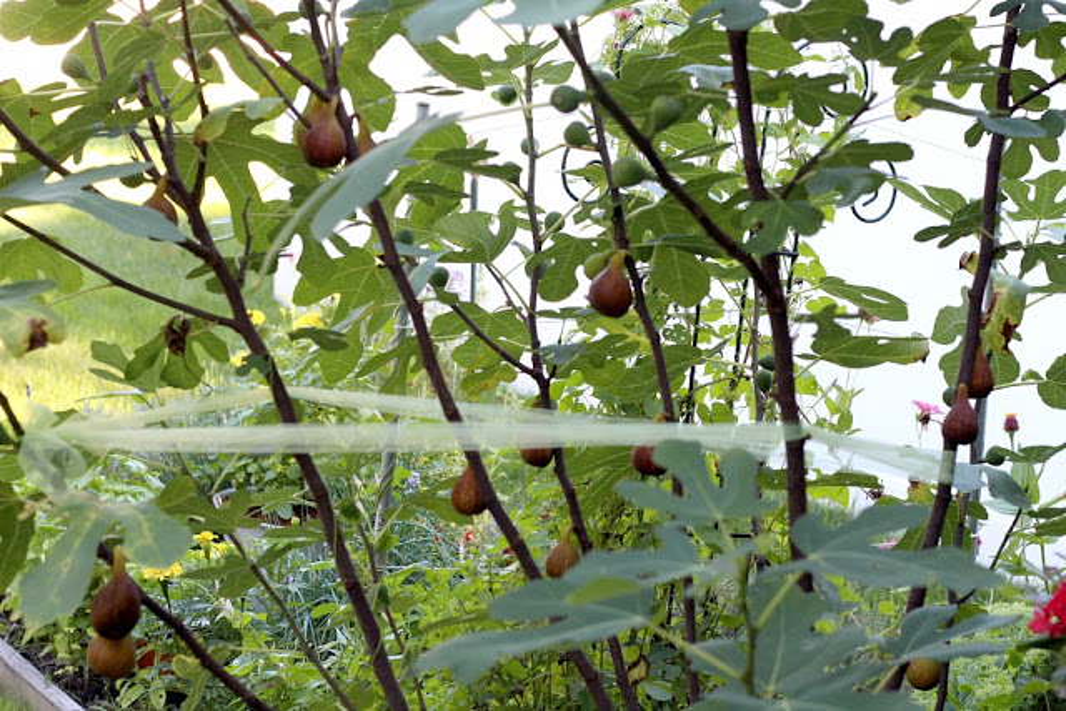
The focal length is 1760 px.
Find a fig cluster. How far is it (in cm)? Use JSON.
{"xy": [114, 623], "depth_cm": 158.1}
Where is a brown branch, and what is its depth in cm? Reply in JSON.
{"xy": [773, 295], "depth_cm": 162.9}
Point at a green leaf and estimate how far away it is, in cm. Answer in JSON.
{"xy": [537, 638], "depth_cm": 125.0}
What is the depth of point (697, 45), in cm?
187.3
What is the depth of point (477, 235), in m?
2.072
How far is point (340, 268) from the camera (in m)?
2.092
